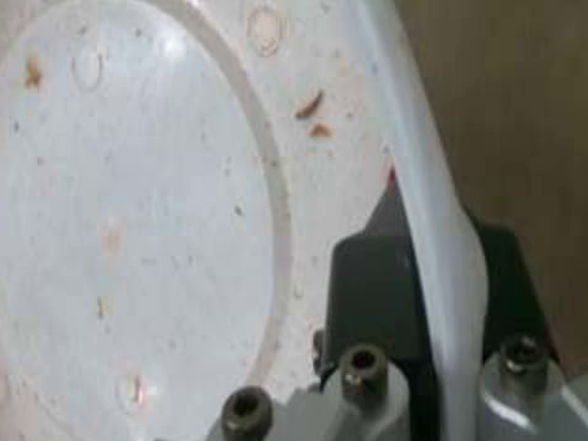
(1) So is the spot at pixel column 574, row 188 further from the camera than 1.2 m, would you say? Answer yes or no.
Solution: No
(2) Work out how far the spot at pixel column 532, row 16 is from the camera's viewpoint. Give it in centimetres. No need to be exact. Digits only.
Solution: 85
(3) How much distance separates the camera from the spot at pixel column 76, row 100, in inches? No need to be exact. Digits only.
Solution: 8
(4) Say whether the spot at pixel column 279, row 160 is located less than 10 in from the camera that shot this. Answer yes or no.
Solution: Yes
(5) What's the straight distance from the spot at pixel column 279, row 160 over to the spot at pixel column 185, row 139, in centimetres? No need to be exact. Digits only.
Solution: 3
